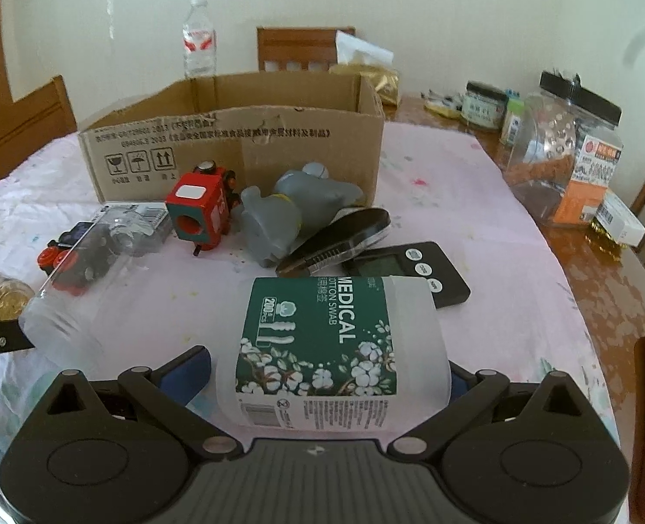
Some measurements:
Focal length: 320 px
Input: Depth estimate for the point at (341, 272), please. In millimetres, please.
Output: Looks like 195 mm.
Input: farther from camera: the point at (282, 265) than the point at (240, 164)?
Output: No
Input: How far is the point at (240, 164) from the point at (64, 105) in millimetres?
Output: roughly 684 mm
